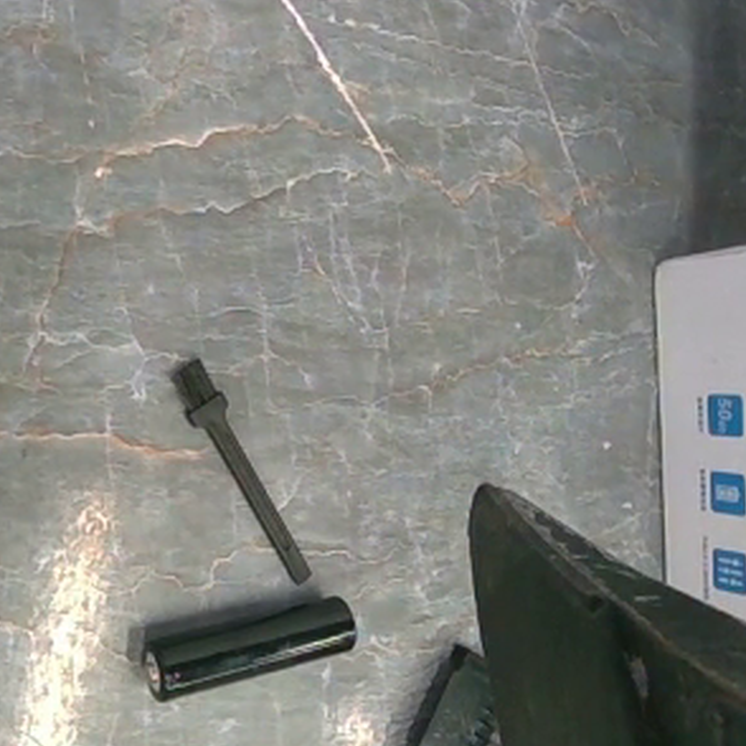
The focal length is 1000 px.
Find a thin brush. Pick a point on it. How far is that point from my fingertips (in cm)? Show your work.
Where the fingertips would meet: at (228, 515), depth: about 14.9 cm
Thin brush: at (247, 473), depth: about 31.1 cm
Ahead = object depth - fingertip depth = 31.1 - 14.9 = 16.2 cm
Right of the fingertips: about 0.4 cm
Down from the fingertips: about 0.7 cm
Distance = sqrt(ahead^2 + right^2 + down^2) = sqrt(16.2^2 + 0.4^2 + 0.7^2) = 16.2 cm
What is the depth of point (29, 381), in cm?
28.4
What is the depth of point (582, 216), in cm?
37.5
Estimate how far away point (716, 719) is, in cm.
7.4
